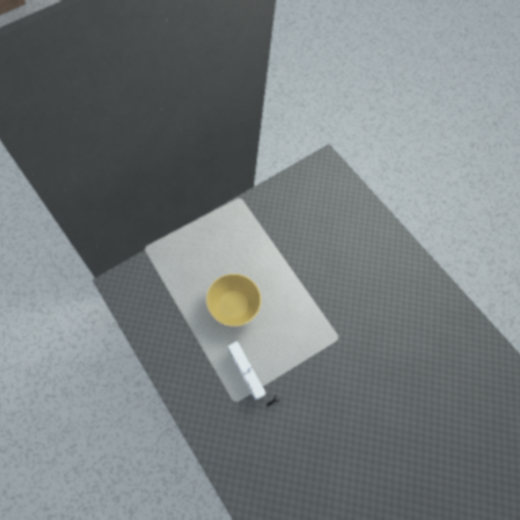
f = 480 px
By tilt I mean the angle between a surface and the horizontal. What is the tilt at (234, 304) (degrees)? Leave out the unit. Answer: 0
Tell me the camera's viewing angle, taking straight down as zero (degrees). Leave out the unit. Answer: 24
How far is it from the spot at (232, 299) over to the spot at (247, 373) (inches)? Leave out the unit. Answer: 7
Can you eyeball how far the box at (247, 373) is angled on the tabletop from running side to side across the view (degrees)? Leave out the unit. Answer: 60
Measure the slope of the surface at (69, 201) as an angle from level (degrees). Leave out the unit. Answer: 90
